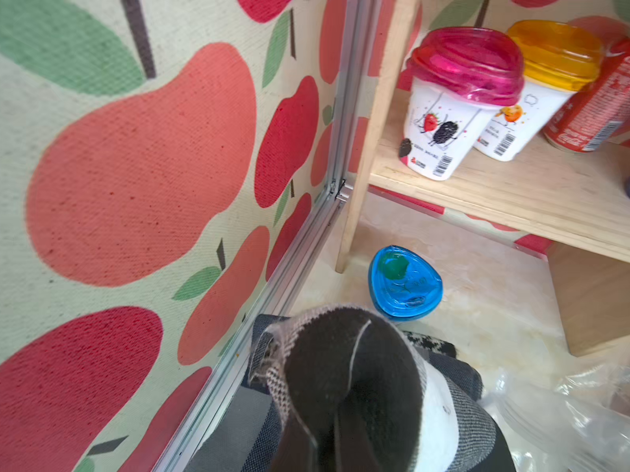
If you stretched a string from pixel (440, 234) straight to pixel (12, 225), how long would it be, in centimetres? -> 55.4 cm
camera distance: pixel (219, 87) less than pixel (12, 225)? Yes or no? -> no
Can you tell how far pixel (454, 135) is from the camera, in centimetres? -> 23.7 cm
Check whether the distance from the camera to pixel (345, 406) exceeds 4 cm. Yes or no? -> yes
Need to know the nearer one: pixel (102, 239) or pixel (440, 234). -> pixel (102, 239)
